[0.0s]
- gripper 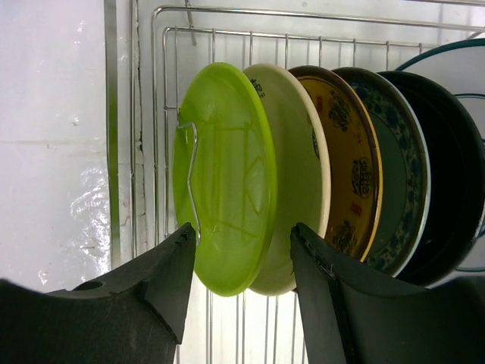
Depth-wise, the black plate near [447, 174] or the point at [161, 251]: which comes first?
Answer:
Looking at the black plate near [447, 174] and the point at [161, 251], what sits nearer the lens is the point at [161, 251].
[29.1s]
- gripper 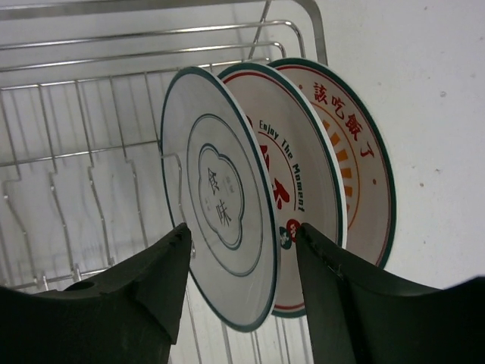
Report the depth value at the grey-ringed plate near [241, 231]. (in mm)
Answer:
The camera sees the grey-ringed plate near [241, 231] at a depth of 189 millimeters.
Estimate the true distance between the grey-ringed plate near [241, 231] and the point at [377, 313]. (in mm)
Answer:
Measured point to point, the grey-ringed plate near [241, 231] and the point at [377, 313] are 134 millimeters apart.
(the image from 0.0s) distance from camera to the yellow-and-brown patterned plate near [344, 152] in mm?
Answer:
The yellow-and-brown patterned plate near [344, 152] lies at roughly 175 millimeters from the camera.
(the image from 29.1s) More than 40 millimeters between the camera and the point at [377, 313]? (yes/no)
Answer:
yes
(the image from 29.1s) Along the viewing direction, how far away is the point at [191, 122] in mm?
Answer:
Along the camera's viewing axis, the point at [191, 122] is 205 millimeters out.
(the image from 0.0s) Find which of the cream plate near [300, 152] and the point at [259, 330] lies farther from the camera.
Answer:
Between the point at [259, 330] and the cream plate near [300, 152], the one that lies farther from the camera is the point at [259, 330].
